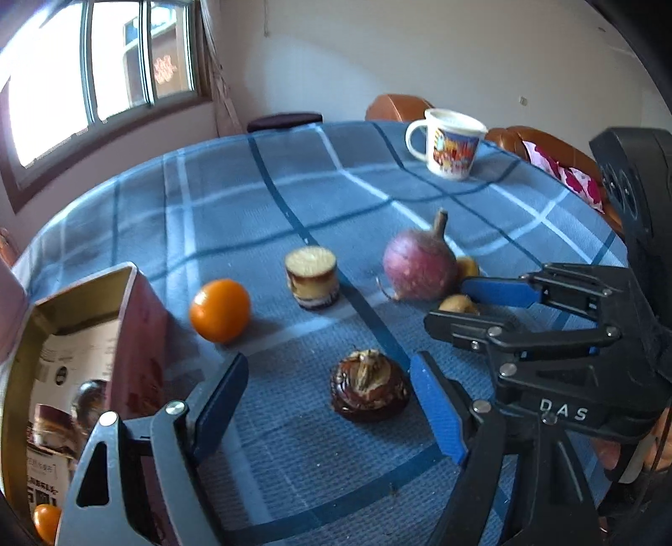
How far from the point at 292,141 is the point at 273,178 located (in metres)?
0.075

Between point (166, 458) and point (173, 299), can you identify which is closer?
point (166, 458)

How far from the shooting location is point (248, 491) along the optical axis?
0.087m

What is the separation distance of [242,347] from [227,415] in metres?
0.066

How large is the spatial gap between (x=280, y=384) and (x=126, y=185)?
0.333 metres

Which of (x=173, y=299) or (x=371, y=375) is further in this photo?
(x=173, y=299)

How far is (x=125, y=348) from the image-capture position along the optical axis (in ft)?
0.318

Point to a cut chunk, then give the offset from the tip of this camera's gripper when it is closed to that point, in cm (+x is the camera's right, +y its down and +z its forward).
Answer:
(311,277), offset (-1.0, -4.0, 2.2)

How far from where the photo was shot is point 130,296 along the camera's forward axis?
0.376 feet

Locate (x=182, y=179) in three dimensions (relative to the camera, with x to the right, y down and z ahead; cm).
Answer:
(-18.6, -13.7, 26.8)

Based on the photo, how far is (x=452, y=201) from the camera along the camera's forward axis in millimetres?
283

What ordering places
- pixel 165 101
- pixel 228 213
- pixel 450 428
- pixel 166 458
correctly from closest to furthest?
pixel 166 458 → pixel 450 428 → pixel 228 213 → pixel 165 101

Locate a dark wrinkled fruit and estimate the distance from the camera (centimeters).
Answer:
(368, 392), 10.9 centimeters

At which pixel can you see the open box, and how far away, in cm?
(138, 335), 11.3 cm

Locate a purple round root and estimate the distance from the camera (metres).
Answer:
(420, 264), 0.145 metres

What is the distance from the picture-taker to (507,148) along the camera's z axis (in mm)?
1616

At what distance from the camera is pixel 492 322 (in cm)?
10.4

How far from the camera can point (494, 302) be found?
0.469 ft

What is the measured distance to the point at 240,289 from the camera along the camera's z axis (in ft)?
0.491

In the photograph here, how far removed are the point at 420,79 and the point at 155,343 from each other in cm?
254.8

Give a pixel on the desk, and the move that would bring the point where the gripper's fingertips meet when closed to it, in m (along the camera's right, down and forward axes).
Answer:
(252, 197), offset (-0.086, -0.137, 0.140)

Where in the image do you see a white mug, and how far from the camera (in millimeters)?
(452, 143), 291 millimeters

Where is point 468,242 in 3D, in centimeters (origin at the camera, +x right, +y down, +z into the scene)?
(13.5, -4.4, 22.0)
